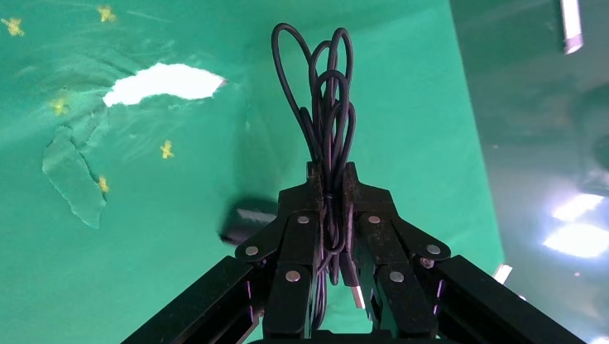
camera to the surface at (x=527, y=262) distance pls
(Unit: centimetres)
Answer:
49.7 cm
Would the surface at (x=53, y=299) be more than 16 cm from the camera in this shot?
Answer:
yes
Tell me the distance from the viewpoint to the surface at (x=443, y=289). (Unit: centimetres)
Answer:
9.3 cm
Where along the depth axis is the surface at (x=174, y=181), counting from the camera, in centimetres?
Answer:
34.3 cm
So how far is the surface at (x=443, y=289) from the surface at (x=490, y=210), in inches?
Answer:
16.7 in
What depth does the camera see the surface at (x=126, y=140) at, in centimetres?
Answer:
32.6 cm
